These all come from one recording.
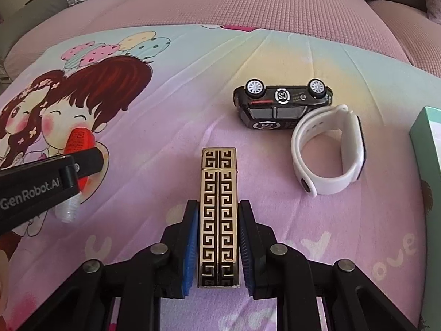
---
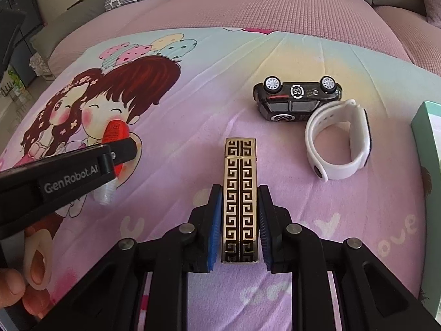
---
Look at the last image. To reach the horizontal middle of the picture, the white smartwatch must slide left.
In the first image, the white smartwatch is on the right.
